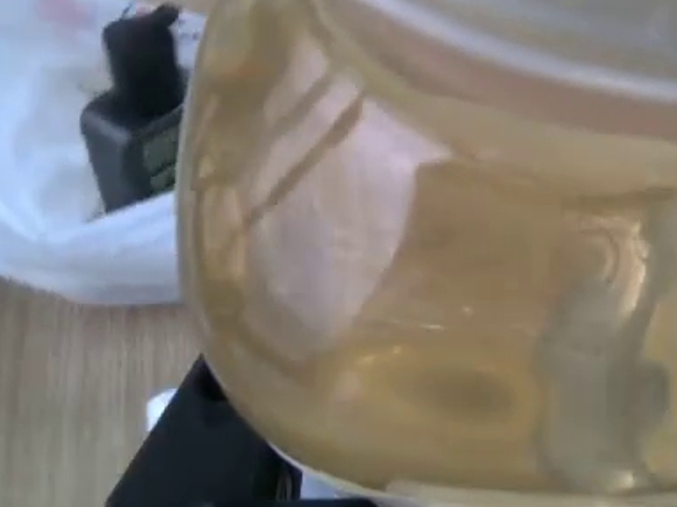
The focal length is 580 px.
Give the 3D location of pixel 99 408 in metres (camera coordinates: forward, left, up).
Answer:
(0.306, 0.117, -0.078)

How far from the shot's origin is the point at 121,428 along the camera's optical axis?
300 millimetres

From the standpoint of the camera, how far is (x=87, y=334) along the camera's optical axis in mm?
331

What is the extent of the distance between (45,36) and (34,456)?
0.755 feet

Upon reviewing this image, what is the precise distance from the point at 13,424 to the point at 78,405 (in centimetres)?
2.8

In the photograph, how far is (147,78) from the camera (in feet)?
0.942

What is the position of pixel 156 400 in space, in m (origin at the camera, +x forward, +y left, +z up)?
(0.304, 0.090, -0.074)

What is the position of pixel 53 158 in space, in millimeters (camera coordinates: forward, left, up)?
(371, 168, 57)

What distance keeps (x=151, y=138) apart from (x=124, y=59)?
0.039 metres

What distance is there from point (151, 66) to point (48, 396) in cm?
17.1

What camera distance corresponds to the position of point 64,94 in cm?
38.4

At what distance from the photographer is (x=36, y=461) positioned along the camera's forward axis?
11.29 inches

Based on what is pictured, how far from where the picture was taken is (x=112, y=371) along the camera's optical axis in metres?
0.319

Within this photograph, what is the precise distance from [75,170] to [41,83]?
0.055m

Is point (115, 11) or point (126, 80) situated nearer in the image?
point (126, 80)

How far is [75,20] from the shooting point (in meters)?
0.349

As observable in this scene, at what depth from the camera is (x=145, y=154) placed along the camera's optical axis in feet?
0.992

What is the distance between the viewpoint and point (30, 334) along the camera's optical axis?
0.328m

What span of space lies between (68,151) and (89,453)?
18.7cm
